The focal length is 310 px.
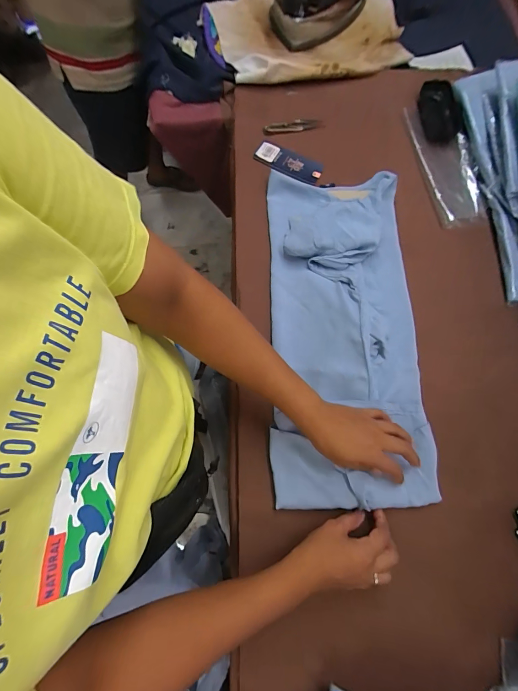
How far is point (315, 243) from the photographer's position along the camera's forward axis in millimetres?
462

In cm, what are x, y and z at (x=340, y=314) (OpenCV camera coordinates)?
(11.7, -4.4, 44.8)

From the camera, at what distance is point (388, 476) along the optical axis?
392mm

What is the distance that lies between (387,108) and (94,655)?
0.88 m

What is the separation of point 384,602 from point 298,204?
1.880ft

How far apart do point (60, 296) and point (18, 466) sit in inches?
3.40

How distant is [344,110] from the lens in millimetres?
607

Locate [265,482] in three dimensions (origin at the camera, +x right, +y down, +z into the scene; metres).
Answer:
(0.009, 0.187, 0.425)

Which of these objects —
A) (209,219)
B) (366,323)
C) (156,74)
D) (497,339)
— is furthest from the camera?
(209,219)

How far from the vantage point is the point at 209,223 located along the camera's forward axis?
156.3cm

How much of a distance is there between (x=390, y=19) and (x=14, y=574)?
1073 mm

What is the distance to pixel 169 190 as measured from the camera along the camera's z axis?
1.66 metres

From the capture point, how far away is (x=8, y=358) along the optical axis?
0.14 meters

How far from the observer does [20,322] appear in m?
0.15

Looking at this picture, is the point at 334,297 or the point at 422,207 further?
the point at 422,207

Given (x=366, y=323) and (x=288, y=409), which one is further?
(x=366, y=323)

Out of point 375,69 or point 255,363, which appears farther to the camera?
point 375,69

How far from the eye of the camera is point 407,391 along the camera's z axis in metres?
0.44

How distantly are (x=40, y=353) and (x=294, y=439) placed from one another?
327mm

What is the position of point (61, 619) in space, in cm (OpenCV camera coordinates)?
(-11.0, 15.3, 17.4)

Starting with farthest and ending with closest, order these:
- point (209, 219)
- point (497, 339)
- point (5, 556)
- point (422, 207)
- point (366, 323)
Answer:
point (209, 219) > point (422, 207) > point (497, 339) > point (366, 323) > point (5, 556)

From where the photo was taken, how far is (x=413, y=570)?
15.98 inches

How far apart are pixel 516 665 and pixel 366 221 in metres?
0.58
